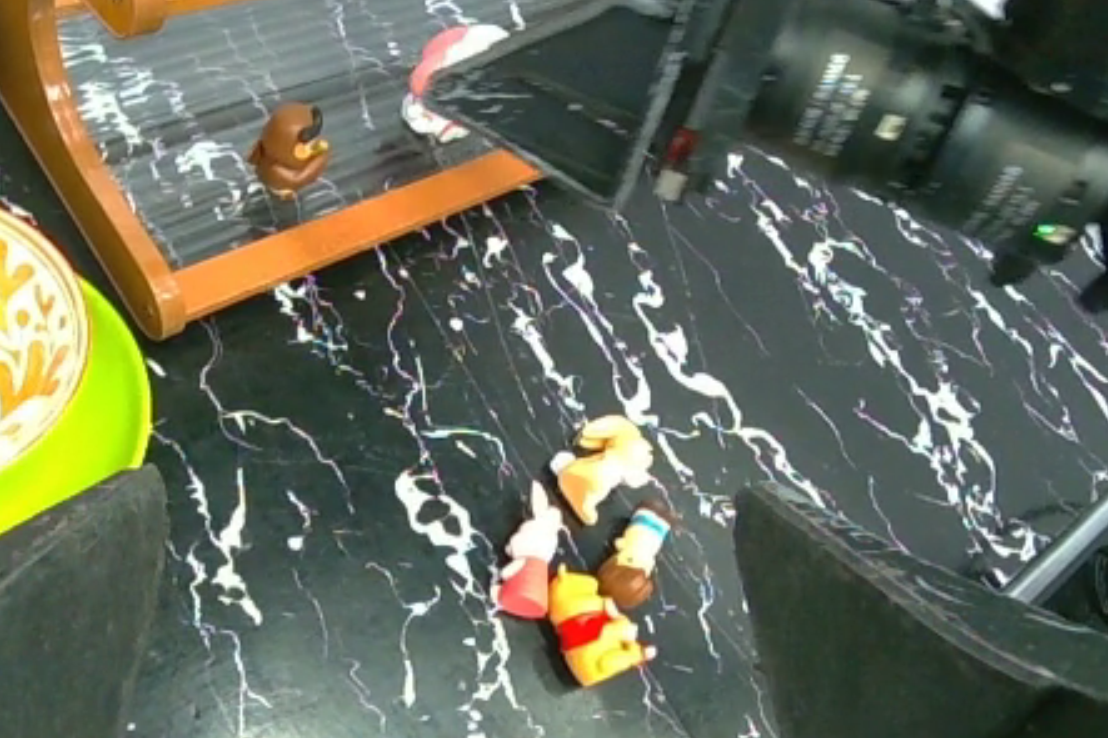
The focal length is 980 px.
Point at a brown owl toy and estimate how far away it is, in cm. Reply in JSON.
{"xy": [288, 158], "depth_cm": 41.8}
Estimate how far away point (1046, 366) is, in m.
0.62
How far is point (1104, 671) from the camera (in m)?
0.07
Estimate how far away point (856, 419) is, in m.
0.54
